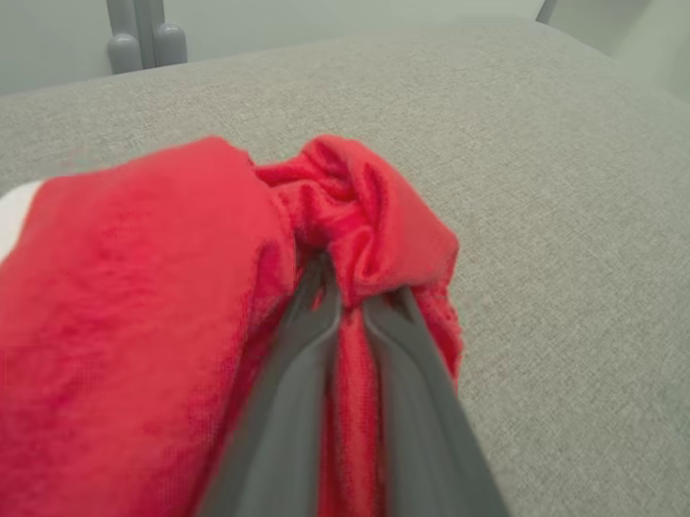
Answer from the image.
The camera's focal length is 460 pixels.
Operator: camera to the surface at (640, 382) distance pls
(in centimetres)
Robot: 22.6 cm
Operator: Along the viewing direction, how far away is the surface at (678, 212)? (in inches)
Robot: 12.7 in
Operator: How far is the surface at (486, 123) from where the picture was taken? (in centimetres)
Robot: 33.6 cm
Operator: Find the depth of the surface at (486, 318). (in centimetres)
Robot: 22.5 cm
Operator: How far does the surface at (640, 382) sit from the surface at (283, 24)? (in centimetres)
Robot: 68.7 cm
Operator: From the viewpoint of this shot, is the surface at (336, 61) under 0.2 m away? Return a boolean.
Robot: False
